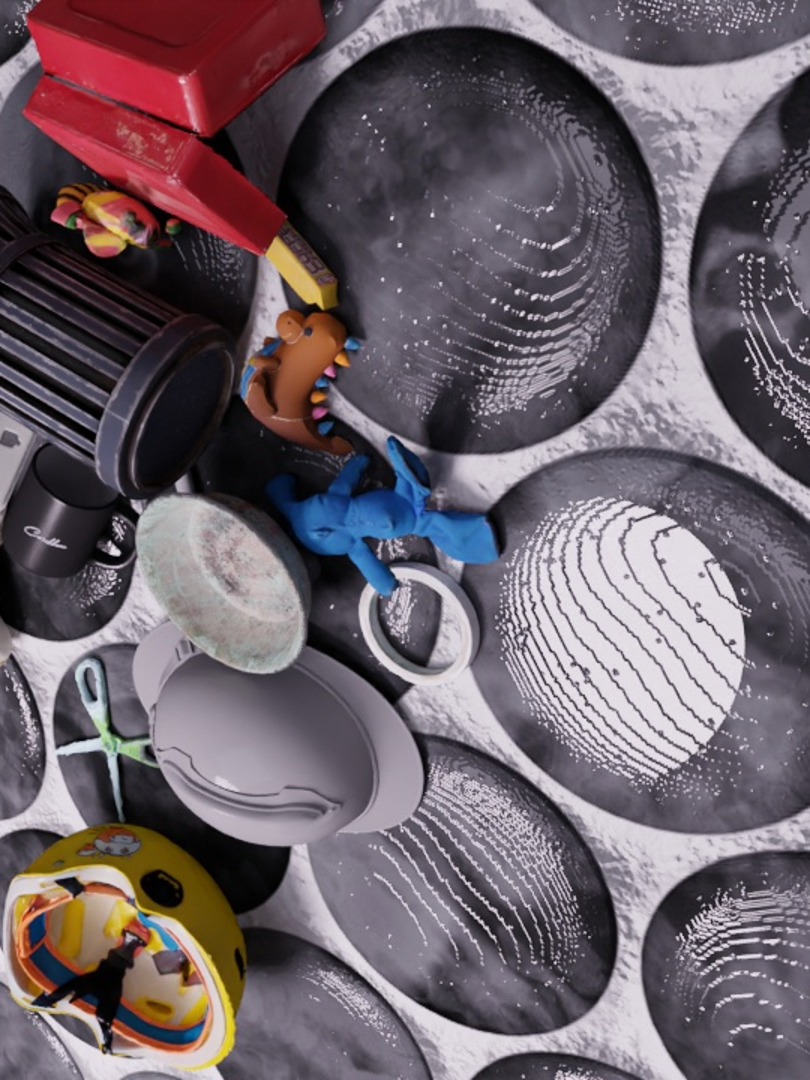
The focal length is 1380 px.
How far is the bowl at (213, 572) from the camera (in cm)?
101.5
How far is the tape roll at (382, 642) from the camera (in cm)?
99.3
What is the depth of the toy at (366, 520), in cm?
95.6
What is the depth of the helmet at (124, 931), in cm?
123.4
